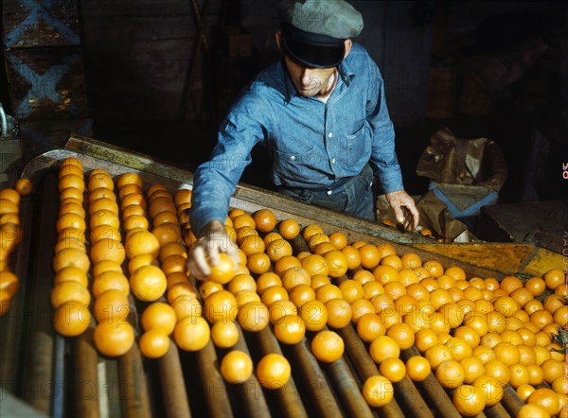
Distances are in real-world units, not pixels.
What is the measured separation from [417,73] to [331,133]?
5.12 meters

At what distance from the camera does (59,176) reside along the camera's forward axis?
2.97 metres

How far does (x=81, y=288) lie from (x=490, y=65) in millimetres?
7005

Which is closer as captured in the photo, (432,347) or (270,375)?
(270,375)

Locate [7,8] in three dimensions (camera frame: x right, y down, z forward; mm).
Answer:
(-2261, -1635, 4652)

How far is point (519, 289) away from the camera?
3.07m

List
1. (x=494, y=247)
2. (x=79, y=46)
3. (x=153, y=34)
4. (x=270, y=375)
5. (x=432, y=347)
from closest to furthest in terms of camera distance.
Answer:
(x=270, y=375)
(x=432, y=347)
(x=494, y=247)
(x=79, y=46)
(x=153, y=34)

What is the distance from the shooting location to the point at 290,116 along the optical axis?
130 inches

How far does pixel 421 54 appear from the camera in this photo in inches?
313

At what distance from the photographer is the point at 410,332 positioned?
2426 mm

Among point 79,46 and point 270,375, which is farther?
point 79,46

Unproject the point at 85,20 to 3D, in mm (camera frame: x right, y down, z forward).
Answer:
(-2464, -2346, 7078)

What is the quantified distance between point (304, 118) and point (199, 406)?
1.69 metres

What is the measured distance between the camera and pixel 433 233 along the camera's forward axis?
444 cm

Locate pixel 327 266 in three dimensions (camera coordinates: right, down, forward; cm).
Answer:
(21, 27, 272)

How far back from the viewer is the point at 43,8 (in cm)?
470

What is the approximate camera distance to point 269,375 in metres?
2.05

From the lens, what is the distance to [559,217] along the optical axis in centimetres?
425

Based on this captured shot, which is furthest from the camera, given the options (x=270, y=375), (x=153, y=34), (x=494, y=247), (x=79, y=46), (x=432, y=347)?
(x=153, y=34)

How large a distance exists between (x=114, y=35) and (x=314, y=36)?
5307mm

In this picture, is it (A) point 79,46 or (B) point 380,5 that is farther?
(B) point 380,5

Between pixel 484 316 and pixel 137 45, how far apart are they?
607 centimetres

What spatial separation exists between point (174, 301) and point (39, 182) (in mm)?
1323
